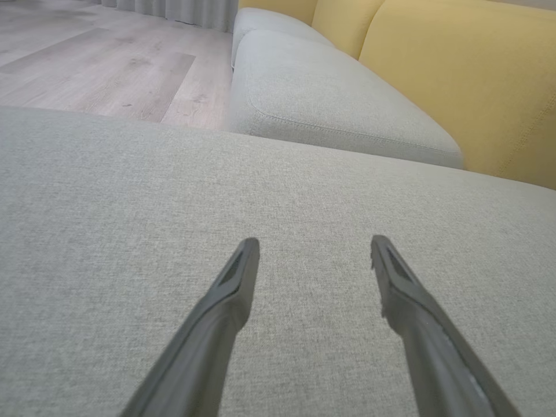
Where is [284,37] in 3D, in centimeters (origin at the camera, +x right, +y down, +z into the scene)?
(2.7, -71.5, 121.0)

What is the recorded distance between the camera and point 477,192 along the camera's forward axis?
0.350m

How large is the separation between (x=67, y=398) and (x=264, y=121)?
1.669 ft

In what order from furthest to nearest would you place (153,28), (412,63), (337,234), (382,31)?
(153,28) > (382,31) > (412,63) > (337,234)

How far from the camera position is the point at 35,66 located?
1394mm

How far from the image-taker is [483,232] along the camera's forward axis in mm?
262

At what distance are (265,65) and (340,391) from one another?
80.5 cm

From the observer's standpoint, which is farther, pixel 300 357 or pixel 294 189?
pixel 294 189

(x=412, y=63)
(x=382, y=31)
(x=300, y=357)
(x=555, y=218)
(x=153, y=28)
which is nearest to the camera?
(x=300, y=357)

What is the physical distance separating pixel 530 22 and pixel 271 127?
661 mm

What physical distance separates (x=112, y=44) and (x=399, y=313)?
238.0 centimetres

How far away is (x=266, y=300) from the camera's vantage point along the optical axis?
0.168 metres

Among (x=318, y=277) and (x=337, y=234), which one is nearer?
(x=318, y=277)

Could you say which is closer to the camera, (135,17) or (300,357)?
(300,357)

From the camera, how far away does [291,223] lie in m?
0.225

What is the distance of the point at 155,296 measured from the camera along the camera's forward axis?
161 millimetres

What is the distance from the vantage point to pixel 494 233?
0.870 ft

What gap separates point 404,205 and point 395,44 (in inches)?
44.37

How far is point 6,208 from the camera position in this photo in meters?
0.198

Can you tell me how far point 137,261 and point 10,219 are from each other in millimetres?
88

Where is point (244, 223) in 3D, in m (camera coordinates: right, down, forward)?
(-0.025, 0.012, 0.216)

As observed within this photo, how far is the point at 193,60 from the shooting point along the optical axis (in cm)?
199.1

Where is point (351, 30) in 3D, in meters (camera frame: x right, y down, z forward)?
(0.405, -0.988, 1.553)
